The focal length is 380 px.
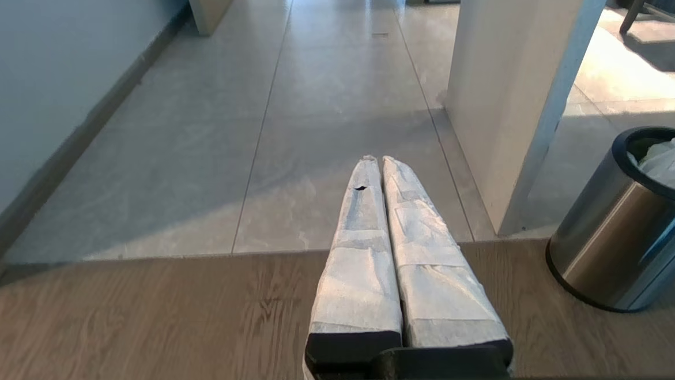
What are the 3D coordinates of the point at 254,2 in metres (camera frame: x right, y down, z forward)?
(-0.540, -1.218, 2.429)

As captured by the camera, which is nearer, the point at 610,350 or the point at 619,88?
the point at 610,350

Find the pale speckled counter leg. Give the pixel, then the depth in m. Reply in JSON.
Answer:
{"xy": [525, 90], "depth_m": 0.755}

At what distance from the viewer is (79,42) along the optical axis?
1.339 meters

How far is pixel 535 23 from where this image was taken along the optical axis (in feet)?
2.280

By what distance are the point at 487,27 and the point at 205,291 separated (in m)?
0.949

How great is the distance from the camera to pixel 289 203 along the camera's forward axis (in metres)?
1.081

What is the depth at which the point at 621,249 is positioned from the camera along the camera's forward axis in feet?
2.281

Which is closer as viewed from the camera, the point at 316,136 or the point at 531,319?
the point at 531,319

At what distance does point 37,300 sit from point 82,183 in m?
0.422

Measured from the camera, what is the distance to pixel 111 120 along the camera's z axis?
1.453 metres

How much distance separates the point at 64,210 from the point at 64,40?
0.597 m

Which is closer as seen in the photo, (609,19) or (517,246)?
(517,246)

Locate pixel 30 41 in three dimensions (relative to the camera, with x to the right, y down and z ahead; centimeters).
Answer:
(-91.4, -44.2, 113.0)

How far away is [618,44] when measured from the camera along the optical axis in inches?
68.55

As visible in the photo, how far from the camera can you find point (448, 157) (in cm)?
119.5

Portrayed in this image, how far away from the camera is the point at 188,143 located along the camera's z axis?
1.323m

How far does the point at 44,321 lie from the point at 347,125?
3.305 feet
